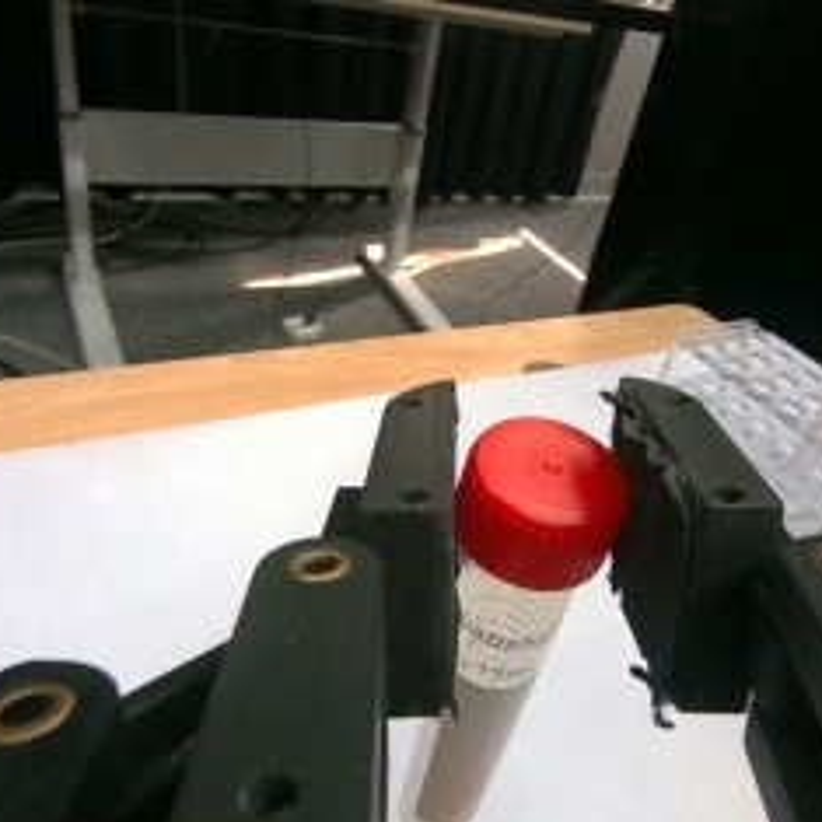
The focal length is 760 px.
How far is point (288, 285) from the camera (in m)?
1.883
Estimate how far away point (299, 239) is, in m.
2.102
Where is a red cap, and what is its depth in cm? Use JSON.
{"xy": [540, 498], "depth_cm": 9.2}
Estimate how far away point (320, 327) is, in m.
1.752
